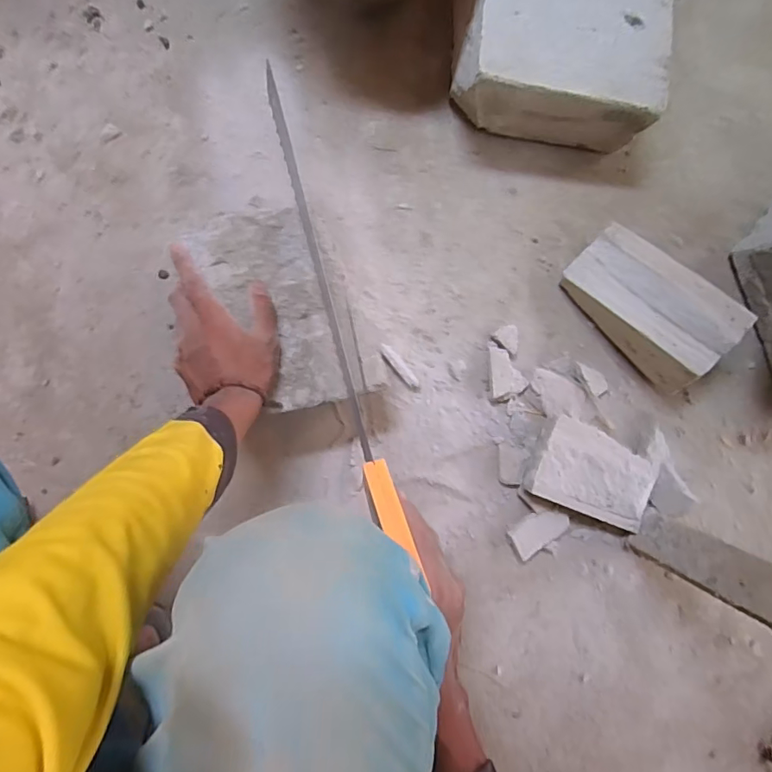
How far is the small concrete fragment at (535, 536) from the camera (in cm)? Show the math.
Edge pixels: (515, 553), (567, 515)
Real size ≈ 8.1 cm
Apparent size = √((567 − 515)² + (553 − 515)²) = 64 px
Focal length ≈ 500 px
Depth = focal length × real size ÷ apparent size = 500 × 8.1 ÷ 64 = 63.3 cm
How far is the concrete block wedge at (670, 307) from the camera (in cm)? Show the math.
Edge pixels: (593, 240), (717, 363)
Real size ≈ 21.4 cm
Apparent size = √((717 − 593)² + (363 − 240)²) = 175 px
Depth = focal length × real size ÷ apparent size = 500 × 21.4 ÷ 175 = 61.1 cm
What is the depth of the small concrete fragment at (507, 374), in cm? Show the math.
Edge pixels: (496, 345), (496, 401)
Real size ≈ 7.0 cm
Apparent size = 401 − 345 = 56 px
Depth = focal length × real size ÷ apparent size = 500 × 7.0 ÷ 56 = 62.5 cm
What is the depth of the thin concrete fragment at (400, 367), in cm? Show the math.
Edge pixels: (380, 345), (419, 389)
Real size ≈ 7.1 cm
Apparent size = √((419 − 380)² + (389 − 345)²) = 59 px
Depth = focal length × real size ÷ apparent size = 500 × 7.1 ÷ 59 = 60.2 cm
